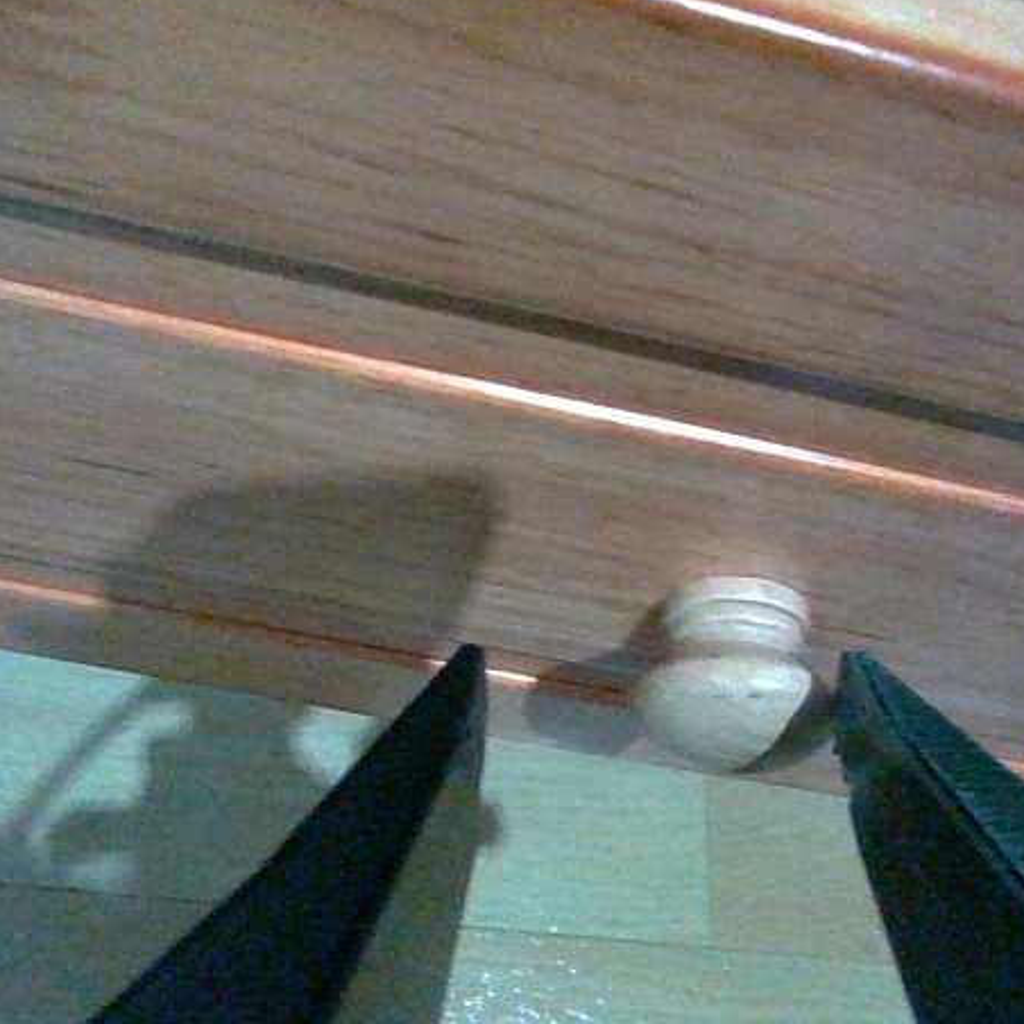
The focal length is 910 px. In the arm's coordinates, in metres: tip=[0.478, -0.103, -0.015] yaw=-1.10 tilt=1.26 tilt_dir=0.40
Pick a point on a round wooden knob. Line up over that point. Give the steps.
Round wooden knob: pixel (732, 680)
Where the gripper would land: (653, 683)
Error right in the picture ~ 0.005 m
Error up in the picture ~ -0.006 m
Picture right, in the arm's axes = (cos(yaw), sin(yaw)) = (cos(-1.10), sin(-1.10)) = (0.454, -0.891)
Picture up, in the arm's axes = (-sin(yaw), cos(yaw)) = (0.891, 0.454)
Move = error right * picture right + error up * picture up = 0.005 * (0.454, -0.891) + (-0.006) * (0.891, 0.454) = (-0.003, -0.007) m
Target = tip + move = (0.478, -0.103) + (-0.003, -0.007) = (0.475, -0.110) m
Distance to move = sqrt((-0.003)**2 + (-0.007)**2) = 0.008 m
Lined up already (within 0.02 m)? 0.008 < 0.02, so yes
